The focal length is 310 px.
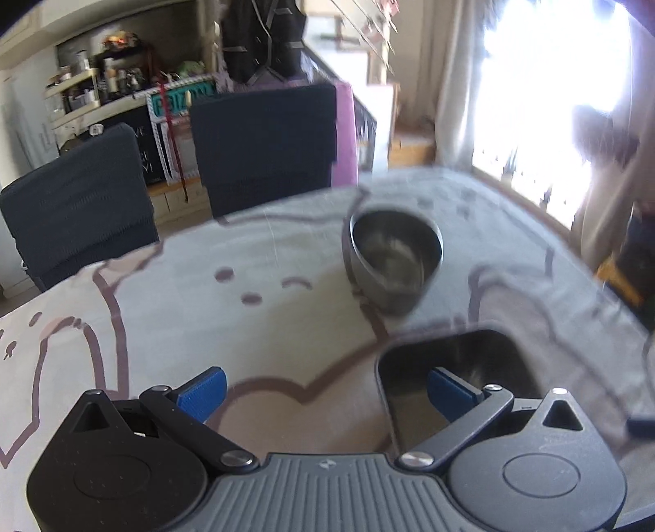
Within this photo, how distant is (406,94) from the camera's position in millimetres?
2270

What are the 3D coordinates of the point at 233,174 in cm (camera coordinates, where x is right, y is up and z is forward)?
(-24.7, 33.3, 74.3)

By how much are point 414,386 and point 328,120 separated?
0.744 m

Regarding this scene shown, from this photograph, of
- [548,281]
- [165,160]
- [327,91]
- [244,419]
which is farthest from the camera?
[165,160]

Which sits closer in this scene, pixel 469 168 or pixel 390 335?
pixel 390 335

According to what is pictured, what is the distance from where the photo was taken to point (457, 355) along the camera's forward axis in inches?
8.12

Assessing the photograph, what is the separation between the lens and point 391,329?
0.250 metres

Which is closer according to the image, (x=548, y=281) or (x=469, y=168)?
(x=548, y=281)

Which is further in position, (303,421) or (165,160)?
(165,160)

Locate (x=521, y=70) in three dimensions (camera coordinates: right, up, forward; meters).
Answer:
(1.525, 1.786, 1.501)

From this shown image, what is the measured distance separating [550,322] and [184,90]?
178.9 centimetres

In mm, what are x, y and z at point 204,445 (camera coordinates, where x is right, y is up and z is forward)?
(-30, -36, 64)

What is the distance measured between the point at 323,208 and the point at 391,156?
2.113 metres

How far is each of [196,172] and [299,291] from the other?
1.684 meters

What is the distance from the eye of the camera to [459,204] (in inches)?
15.56

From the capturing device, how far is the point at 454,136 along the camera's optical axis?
212.0 centimetres

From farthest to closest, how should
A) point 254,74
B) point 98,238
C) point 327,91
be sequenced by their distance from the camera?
point 254,74
point 327,91
point 98,238

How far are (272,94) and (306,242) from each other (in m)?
0.537

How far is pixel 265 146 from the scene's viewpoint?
2.348 feet

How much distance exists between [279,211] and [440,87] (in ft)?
8.524

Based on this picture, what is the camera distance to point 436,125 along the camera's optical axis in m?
2.159

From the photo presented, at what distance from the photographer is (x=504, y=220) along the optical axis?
0.372m

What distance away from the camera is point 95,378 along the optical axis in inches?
8.13
